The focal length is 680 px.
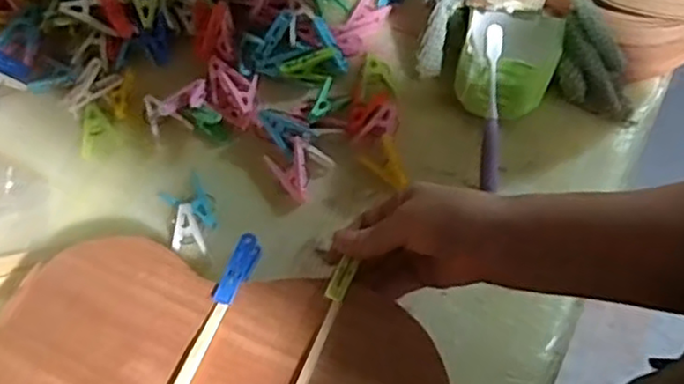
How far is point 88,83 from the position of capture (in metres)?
0.616

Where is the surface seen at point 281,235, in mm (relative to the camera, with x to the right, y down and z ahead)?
(-51, 37, 575)

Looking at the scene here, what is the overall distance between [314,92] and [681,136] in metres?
1.183

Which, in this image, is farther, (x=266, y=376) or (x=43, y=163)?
(x=43, y=163)

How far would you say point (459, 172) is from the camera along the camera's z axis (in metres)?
0.602

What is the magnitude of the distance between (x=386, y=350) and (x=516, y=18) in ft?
0.952

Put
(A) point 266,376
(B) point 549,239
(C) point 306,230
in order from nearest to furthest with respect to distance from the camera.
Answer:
(B) point 549,239
(A) point 266,376
(C) point 306,230

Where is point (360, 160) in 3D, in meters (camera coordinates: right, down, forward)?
(0.016, -0.027, 0.597)

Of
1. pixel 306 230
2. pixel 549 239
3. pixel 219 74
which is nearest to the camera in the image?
pixel 549 239

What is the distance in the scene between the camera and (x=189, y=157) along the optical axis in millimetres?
613

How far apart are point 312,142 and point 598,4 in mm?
270

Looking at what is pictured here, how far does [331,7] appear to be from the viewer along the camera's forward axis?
68.6 cm

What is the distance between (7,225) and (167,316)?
19.2 cm

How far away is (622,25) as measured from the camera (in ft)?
1.960

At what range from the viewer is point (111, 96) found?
0.634 metres

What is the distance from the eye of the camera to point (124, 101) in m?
0.634

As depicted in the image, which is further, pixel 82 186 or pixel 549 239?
pixel 82 186

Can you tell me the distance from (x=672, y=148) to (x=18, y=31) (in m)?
1.358

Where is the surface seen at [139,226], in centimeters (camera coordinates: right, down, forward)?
(-17.4, 3.0, 58.4)

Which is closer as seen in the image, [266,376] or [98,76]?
[266,376]

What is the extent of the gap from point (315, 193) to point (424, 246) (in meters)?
0.159

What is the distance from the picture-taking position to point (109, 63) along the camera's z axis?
0.655m

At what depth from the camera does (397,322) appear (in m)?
0.470
